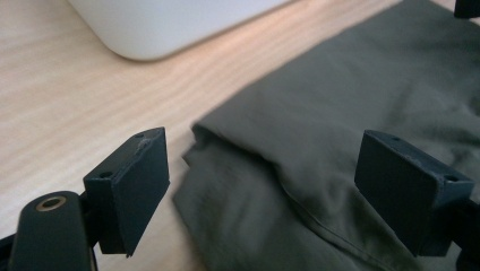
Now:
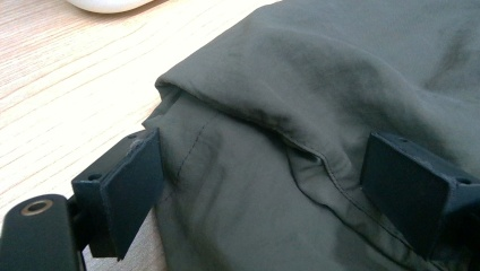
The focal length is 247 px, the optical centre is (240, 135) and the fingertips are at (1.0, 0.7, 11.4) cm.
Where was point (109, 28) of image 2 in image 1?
[142, 73]
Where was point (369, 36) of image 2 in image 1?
[342, 98]
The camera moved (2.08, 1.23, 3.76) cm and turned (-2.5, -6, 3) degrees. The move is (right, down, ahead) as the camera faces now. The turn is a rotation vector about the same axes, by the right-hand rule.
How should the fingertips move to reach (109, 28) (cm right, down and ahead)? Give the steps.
Match in image 1: (142, 73)
Lens distortion: small
With the camera's turn undone = (142, 73) rotated by (2.5, 6, -3) degrees = (167, 68)
Disparity in x = 167 − 109 = 58 px
Pixels from centre = 167 − 240 = -73 px
Depth = (focal length × move right − pixels from centre × move ahead) ÷ disparity = (247 × 2.08 − (-73) × 3.76) ÷ 58 = (513.76 − (-274.48)) ÷ 58 = 788.24 ÷ 58 = 13.6 cm
Right of the camera = (x − centre x) × depth ÷ focal length = (109 − 240) × 13.6 ÷ 247 = -7.2 cm
Down from the camera = (y − centre y) × depth ÷ focal length = (28 − 135) × 13.6 ÷ 247 = -5.9 cm
Offset = (right, down, depth) − fingertips = (-7.2, -5.9, 13.6) − (1.0, 0.7, 11.4) = (-8.2, -6.6, 2.2) cm
Would the fingertips close on that exact spot? no
